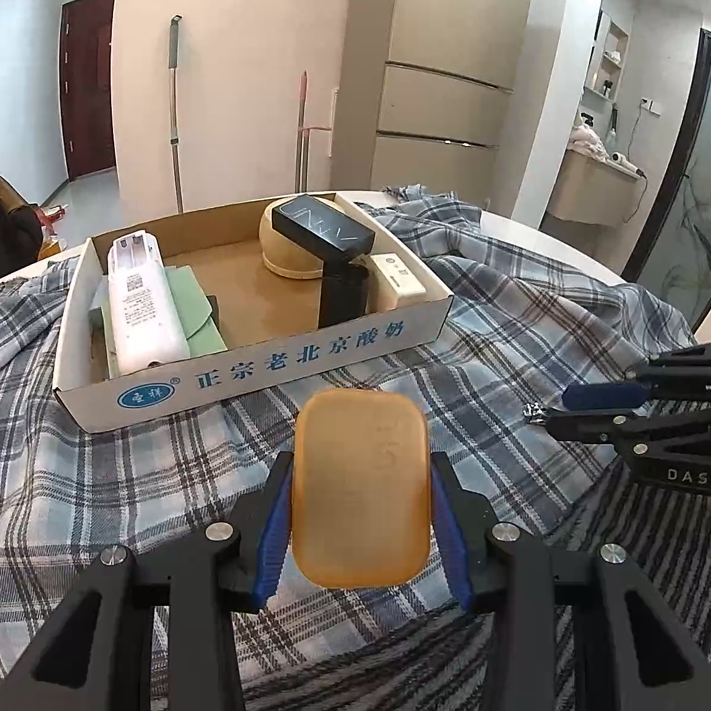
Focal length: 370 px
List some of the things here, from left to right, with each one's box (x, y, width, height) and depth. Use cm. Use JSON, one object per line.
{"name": "white cardboard box tray", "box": [53, 194, 400, 239], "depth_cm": 25.2}
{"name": "white plastic bottle", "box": [108, 231, 81, 143], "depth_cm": 16.8}
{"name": "beige round container", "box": [259, 197, 83, 82], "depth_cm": 27.6}
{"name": "black box", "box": [272, 195, 103, 68], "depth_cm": 23.0}
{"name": "black box", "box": [318, 262, 52, 67], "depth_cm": 22.2}
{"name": "small cream box", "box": [365, 254, 61, 59], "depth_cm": 22.0}

